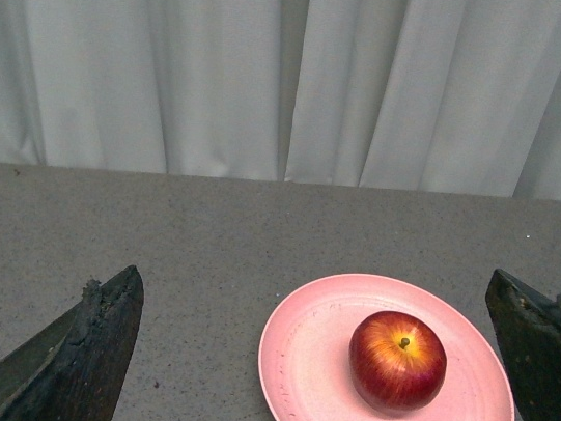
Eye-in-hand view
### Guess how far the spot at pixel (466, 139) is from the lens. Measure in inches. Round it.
26 in.

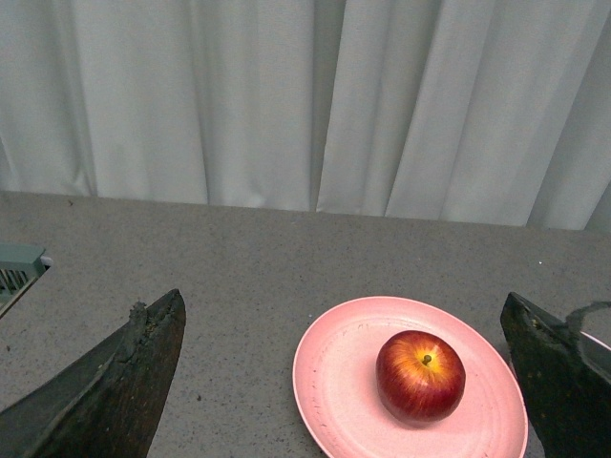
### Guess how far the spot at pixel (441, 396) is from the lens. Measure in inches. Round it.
13 in.

